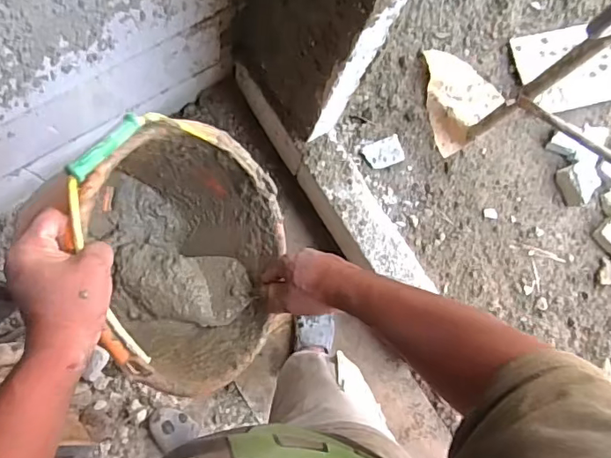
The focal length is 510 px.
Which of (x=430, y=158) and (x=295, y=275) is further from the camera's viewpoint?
(x=430, y=158)

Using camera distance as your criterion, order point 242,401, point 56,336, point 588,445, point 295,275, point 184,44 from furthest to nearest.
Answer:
point 242,401 → point 184,44 → point 295,275 → point 56,336 → point 588,445

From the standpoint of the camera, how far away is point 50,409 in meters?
0.369

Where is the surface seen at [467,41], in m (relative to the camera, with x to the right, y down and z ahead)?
(0.477, -0.550, 1.516)

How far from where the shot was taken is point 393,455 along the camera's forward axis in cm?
56.0

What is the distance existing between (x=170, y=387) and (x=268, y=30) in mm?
726

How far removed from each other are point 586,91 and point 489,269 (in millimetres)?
622

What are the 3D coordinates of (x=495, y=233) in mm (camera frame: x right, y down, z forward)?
(540, 14, 1464)

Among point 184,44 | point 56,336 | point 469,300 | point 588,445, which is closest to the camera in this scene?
point 588,445

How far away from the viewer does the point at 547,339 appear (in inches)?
55.99

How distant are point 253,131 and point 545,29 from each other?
3.178 feet

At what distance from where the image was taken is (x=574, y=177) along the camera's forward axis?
1.441m

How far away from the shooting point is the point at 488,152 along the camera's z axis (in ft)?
4.871

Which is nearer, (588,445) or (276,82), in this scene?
(588,445)

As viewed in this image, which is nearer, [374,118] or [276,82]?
[276,82]

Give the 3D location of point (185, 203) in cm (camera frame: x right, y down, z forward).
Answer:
(-16.4, -3.5, 69.0)

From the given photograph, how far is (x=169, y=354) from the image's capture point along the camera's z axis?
0.621 metres

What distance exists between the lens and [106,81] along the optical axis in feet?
3.250

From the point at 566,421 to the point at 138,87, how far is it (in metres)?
1.021

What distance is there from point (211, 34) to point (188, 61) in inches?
3.32

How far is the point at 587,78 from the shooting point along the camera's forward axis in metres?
1.539

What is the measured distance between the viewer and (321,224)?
1.323 metres

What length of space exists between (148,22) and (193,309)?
0.542 metres
